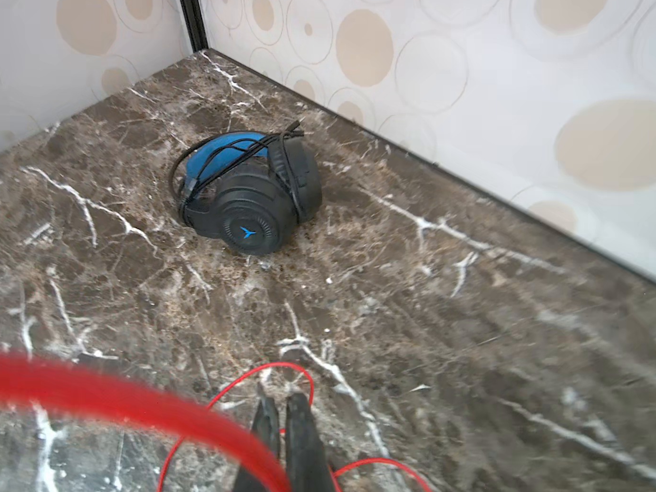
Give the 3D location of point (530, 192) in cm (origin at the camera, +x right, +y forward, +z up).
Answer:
(27.0, 47.9, 7.0)

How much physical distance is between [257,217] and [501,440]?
0.968ft

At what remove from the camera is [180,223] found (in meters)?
0.41

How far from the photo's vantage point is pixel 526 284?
1.327ft

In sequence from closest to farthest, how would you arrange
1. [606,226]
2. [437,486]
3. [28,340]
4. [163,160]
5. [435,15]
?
1. [437,486]
2. [28,340]
3. [435,15]
4. [606,226]
5. [163,160]

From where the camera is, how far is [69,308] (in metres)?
0.34

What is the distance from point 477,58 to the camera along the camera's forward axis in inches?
16.43

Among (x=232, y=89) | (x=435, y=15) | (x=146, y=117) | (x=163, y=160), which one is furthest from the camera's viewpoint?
(x=232, y=89)

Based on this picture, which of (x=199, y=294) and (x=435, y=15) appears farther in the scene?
(x=435, y=15)

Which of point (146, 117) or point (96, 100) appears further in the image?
point (96, 100)

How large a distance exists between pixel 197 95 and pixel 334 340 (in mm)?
503

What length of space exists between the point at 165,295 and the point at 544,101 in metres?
0.49

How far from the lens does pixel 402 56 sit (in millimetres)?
469

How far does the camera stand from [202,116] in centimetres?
54.3

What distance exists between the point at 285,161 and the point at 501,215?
0.30 m

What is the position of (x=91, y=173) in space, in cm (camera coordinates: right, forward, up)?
(-37.5, 45.4, 10.8)

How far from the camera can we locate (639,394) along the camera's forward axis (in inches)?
13.76

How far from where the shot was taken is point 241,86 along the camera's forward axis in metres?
0.60

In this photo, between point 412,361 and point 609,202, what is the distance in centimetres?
30.6

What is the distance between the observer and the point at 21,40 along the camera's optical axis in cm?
46.1

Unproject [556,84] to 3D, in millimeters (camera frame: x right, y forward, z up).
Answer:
(250, 389, 170)

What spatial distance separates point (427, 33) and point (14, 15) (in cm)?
64.9
